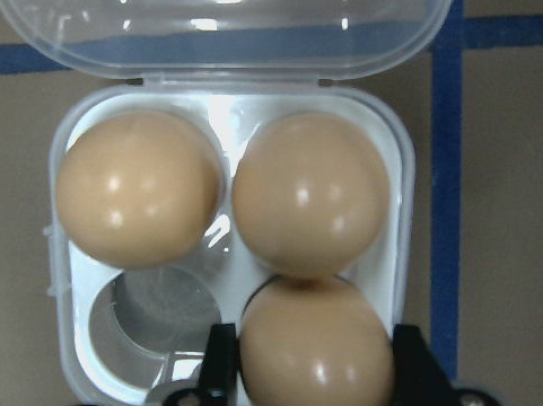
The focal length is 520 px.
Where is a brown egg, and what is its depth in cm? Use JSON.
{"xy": [138, 181], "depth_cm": 12.4}
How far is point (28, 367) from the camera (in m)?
0.195
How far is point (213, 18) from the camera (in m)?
0.168
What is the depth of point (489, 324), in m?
0.186
